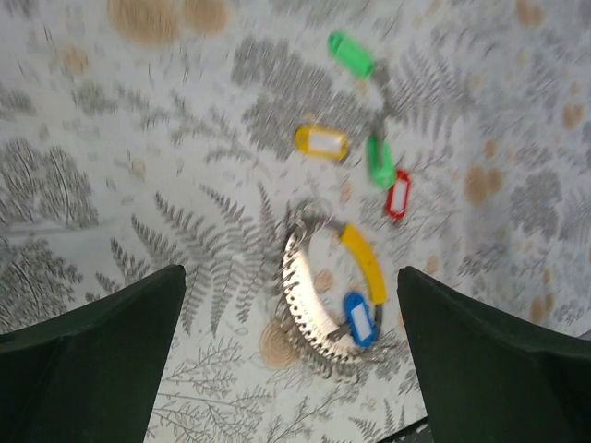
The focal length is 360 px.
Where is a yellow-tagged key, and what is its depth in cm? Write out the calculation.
Position in the image: (315, 140)
Opposite edges: (318, 155), (324, 127)
Span in the image = sqrt((324 - 318)^2 + (155 - 127)^2) = 29 px
True span: about 2.3 cm
Distance from the camera = focal length * true span / span in the image = 360 * 2.3 / 29 = 28.6 cm
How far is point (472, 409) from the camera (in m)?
0.087
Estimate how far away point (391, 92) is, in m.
0.333
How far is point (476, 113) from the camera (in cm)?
41.0
